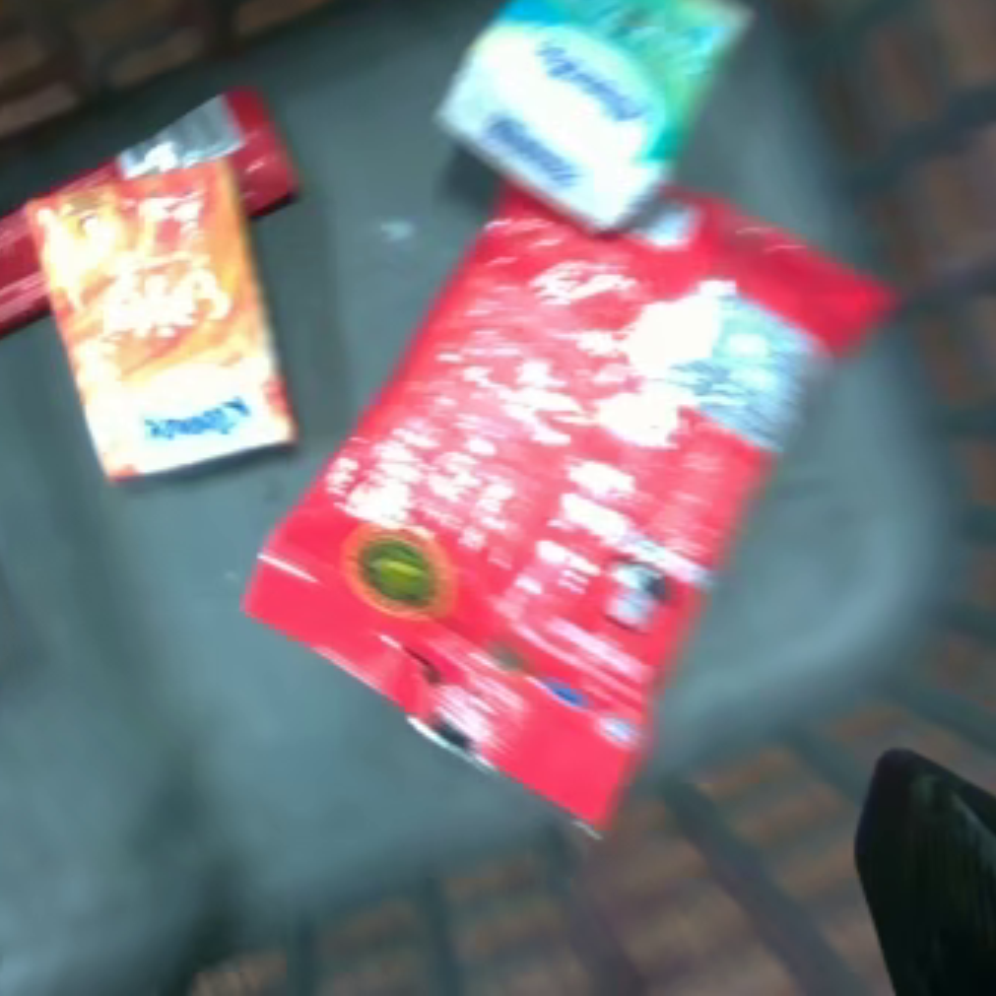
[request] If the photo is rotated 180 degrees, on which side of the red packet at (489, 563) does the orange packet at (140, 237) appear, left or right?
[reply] Right.
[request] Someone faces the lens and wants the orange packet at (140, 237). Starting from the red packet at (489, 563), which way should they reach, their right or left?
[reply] Right.
